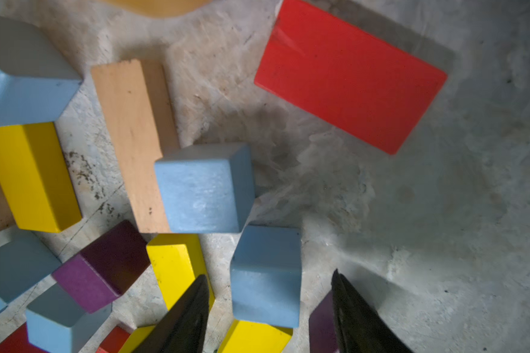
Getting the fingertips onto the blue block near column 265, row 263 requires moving 1 mm left, 17 mm up and 3 mm back.
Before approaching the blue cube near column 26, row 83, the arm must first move 96 mm left and 81 mm up.
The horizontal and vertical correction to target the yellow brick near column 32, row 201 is 127 mm left and 25 mm up.
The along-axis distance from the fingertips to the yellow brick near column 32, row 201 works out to 28 mm.
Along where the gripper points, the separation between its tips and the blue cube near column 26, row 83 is 23 mm.
